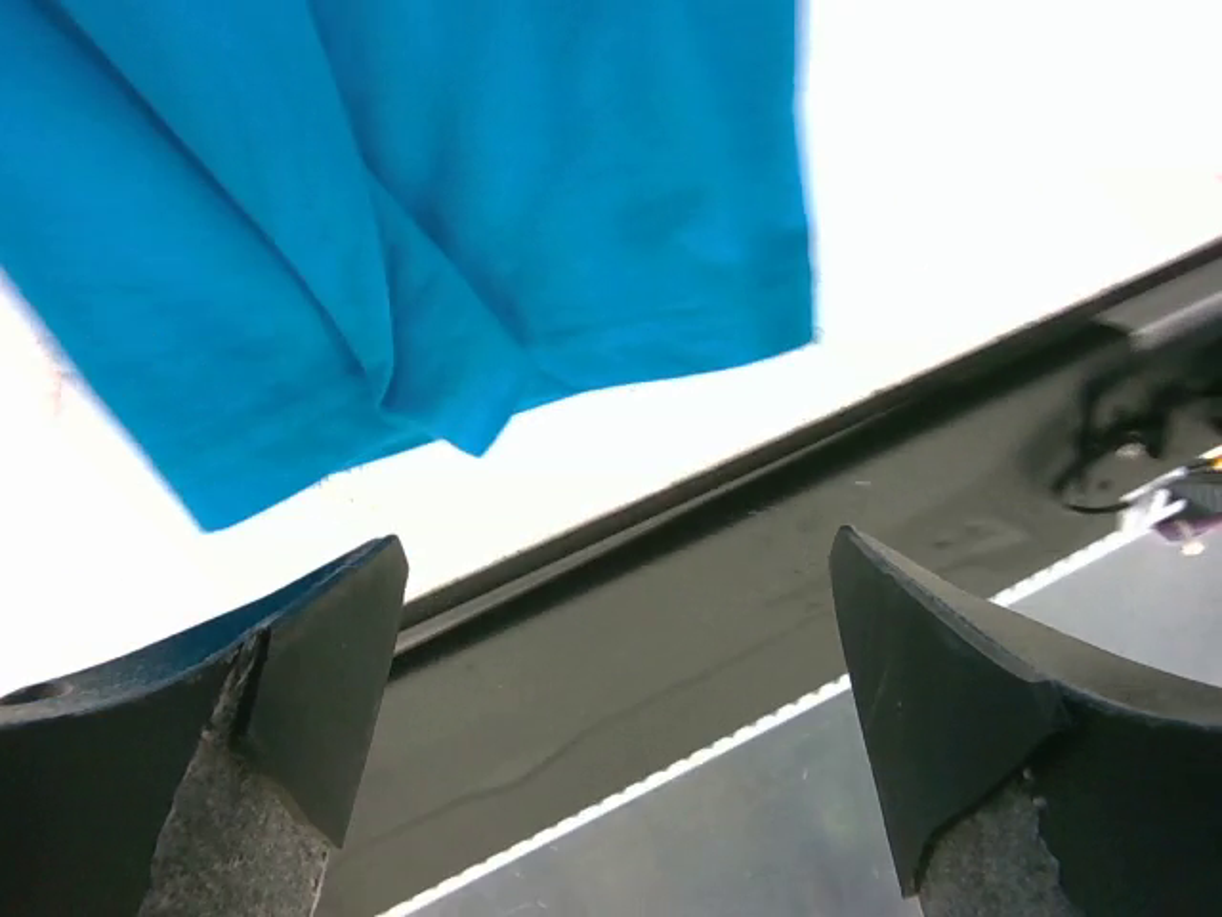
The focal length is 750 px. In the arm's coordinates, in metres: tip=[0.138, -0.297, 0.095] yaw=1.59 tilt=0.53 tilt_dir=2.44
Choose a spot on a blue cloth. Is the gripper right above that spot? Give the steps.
Blue cloth: at (325, 237)
Spot straight below the gripper: (525, 419)
Gap right in the image ≈ -0.043 m
Gap up in the image ≈ 0.053 m
Image right, in the arm's axes = (cos(yaw), sin(yaw)) = (cos(1.59), sin(1.59)) = (-0.019, 1.000)
Image up, in the arm's axes = (-sin(yaw), cos(yaw)) = (-1.000, -0.019)
Move = gap right * image right + gap up * image up = -0.043 * (-0.019, 1.000) + 0.053 * (-1.000, -0.019) = (-0.052, -0.044) m
Goal = tip + move = (0.138, -0.297) + (-0.052, -0.044) = (0.086, -0.341) m
Length of the move = sqrt((-0.052)^2 + (-0.044)^2) = 0.068 m
Lined up (within 0.02 m)? 0.068 >= 0.02, so no
